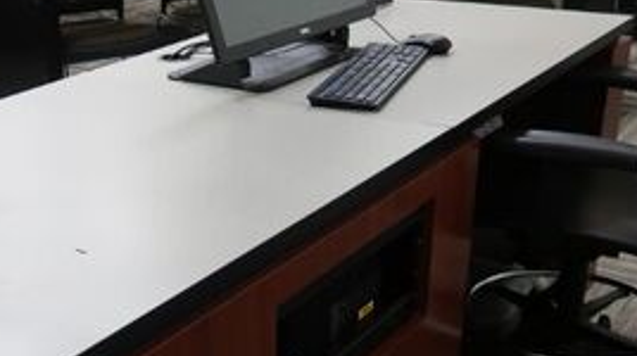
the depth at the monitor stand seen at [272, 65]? 292cm
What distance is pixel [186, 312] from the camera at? 199cm
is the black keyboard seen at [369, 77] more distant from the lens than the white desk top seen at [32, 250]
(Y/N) Y
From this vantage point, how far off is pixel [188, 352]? 201cm
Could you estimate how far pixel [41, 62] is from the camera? 457cm
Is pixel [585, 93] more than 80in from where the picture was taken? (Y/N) Y
